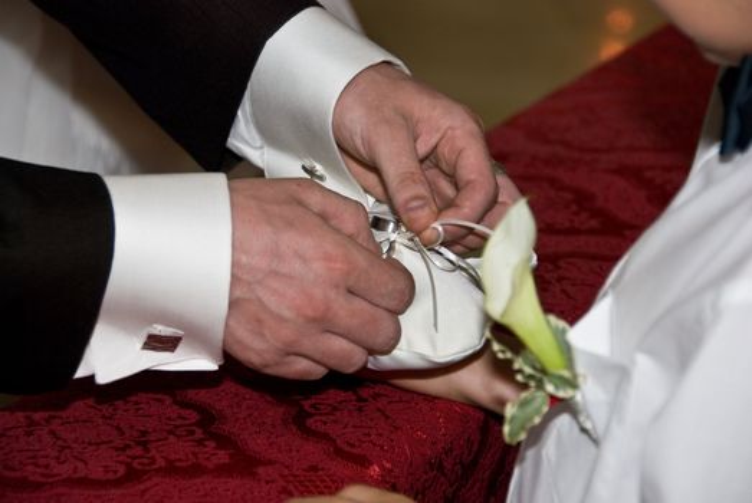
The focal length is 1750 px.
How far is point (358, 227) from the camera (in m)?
0.956
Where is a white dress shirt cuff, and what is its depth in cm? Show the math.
Pixel: (164, 276)
Edges: (143, 370), (187, 174)
Size in the image = √((187 − 143)² + (370 − 174)²) = 201 px
Physical size ≈ 10.5 cm
Distance from the camera = focal length × physical size ÷ size in the image = 1750 × 10.5 ÷ 201 = 91.4 cm
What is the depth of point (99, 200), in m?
0.904
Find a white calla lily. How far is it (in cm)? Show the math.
Pixel: (506, 256)
Edges: (489, 315), (524, 200)
Size in the image = √((524 − 489)² + (315 − 200)²) = 120 px
Physical size ≈ 5.1 cm
Distance from the camera = focal length × physical size ÷ size in the image = 1750 × 5.1 ÷ 120 = 74.4 cm
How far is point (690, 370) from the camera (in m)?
0.775
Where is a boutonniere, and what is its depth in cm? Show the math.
Pixel: (529, 328)
Edges: (506, 213), (544, 414)
Size in the image = √((544 − 506)² + (414 − 213)²) = 205 px
Physical size ≈ 9.2 cm
Distance from the camera = focal length × physical size ÷ size in the image = 1750 × 9.2 ÷ 205 = 78.5 cm
